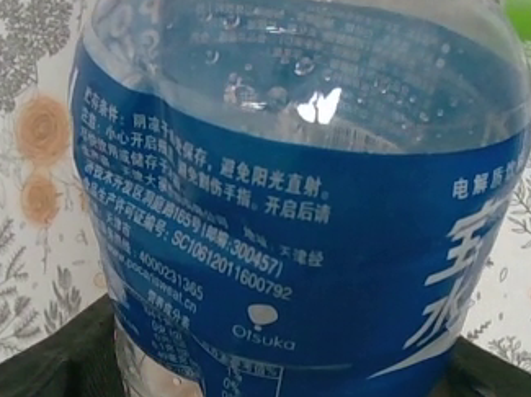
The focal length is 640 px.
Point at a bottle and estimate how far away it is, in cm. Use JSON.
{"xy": [303, 105], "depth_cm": 6.6}
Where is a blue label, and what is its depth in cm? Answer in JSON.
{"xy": [299, 278], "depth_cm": 7.0}
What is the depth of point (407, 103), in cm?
6.7
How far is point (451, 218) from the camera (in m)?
0.07
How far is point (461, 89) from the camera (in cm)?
7.1
